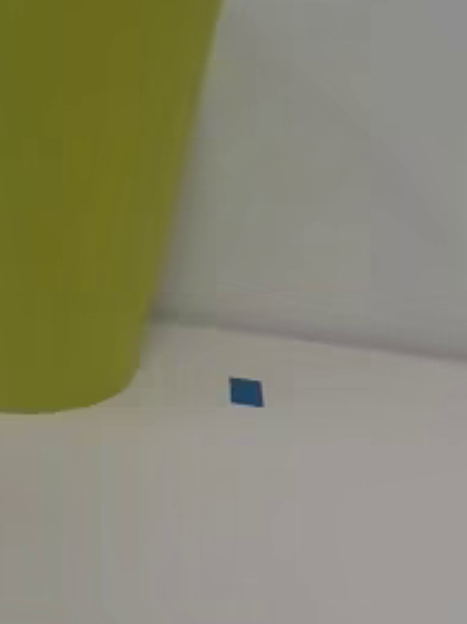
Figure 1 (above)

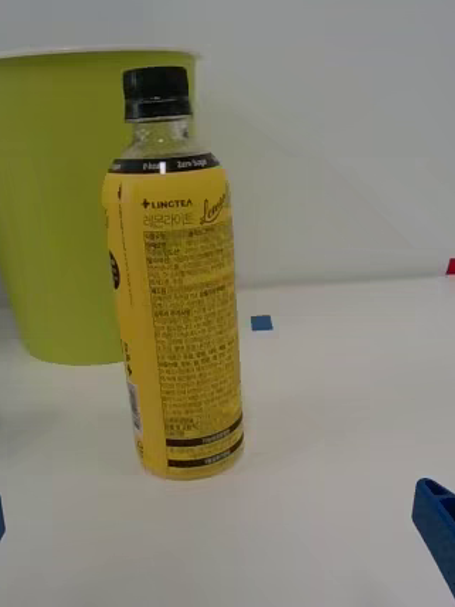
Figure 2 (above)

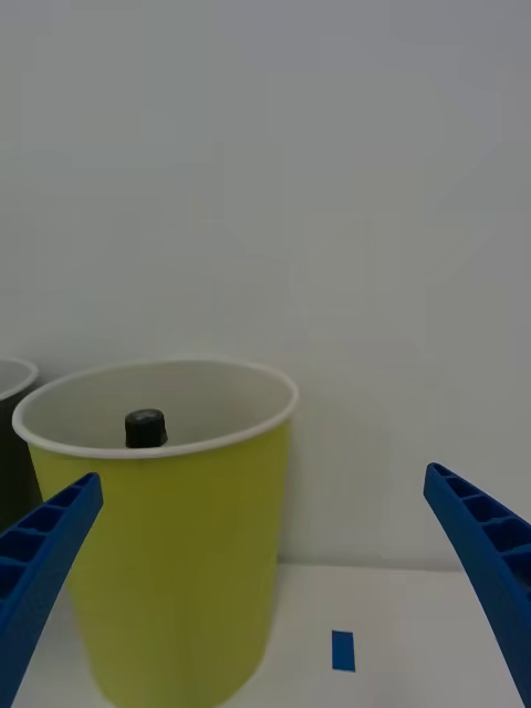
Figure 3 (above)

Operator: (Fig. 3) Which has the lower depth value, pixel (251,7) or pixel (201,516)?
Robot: pixel (201,516)
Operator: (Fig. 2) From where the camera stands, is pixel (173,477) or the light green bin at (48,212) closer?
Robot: pixel (173,477)
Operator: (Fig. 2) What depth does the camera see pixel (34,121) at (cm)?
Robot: 37.2 centimetres
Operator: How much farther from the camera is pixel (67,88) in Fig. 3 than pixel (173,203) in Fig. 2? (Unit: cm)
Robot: 12.5 centimetres
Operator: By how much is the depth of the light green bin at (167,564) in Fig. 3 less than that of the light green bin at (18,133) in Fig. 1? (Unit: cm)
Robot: 14.8 centimetres
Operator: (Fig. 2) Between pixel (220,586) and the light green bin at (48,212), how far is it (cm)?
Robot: 28.2 centimetres
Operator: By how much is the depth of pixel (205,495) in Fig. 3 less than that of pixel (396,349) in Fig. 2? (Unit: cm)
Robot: 19.6 centimetres
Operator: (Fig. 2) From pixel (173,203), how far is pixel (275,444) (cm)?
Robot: 16.2 centimetres
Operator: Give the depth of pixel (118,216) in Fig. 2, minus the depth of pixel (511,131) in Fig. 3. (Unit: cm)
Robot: -8.9 centimetres
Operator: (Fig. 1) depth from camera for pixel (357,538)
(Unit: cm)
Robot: 41.5 centimetres
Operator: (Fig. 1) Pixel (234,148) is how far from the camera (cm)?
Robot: 61.4 centimetres
